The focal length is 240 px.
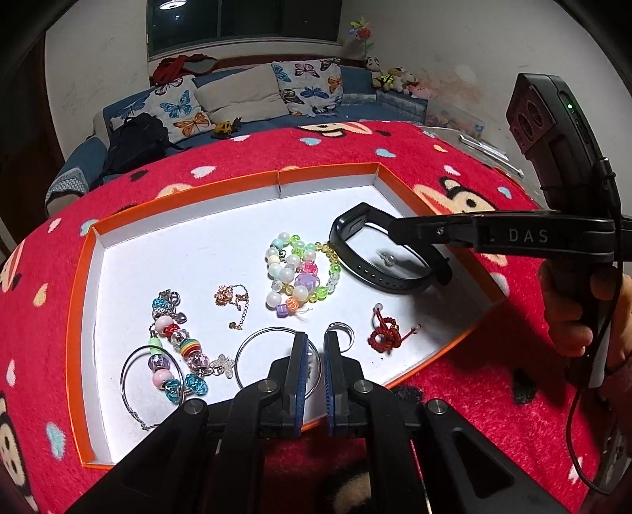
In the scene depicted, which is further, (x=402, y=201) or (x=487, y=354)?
(x=402, y=201)

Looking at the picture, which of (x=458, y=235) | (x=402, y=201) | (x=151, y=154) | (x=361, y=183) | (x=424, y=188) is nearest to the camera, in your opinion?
(x=458, y=235)

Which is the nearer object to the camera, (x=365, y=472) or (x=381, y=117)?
(x=365, y=472)

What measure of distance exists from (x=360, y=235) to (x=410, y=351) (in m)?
0.107

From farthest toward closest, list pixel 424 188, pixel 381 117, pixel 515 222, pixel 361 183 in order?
1. pixel 381 117
2. pixel 424 188
3. pixel 361 183
4. pixel 515 222

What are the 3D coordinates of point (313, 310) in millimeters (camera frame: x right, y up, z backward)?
(-3, -23, -158)

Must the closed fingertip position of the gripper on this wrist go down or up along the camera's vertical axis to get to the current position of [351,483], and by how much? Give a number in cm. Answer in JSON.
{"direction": "down", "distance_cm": 7.7}

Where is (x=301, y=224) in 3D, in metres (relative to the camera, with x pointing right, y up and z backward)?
(-0.014, 0.043, -0.205)

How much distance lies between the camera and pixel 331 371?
0.297ft

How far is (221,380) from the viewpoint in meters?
0.123

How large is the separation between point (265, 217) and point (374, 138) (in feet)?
0.918

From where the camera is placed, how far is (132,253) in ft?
0.544

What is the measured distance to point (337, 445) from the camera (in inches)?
4.28

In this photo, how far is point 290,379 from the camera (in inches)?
3.34

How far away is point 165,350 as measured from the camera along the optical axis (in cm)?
11.8

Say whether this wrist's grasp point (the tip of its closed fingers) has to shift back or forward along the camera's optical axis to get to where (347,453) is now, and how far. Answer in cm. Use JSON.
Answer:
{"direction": "back", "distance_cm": 2.5}

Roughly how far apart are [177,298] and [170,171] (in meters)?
0.215

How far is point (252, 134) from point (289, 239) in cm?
26.0

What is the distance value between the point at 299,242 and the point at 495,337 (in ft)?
0.599

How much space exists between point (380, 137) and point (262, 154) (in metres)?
0.221

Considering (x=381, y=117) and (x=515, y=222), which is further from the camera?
(x=381, y=117)

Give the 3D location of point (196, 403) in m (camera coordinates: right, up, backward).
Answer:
(-0.041, -0.043, -0.067)

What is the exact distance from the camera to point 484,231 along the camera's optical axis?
99 millimetres

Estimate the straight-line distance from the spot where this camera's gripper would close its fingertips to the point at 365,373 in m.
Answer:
0.038

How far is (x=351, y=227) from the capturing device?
0.190m

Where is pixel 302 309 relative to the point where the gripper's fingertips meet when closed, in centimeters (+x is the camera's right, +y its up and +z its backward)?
(-0.9, 1.2, -2.7)

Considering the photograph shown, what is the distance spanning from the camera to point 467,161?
0.375 m
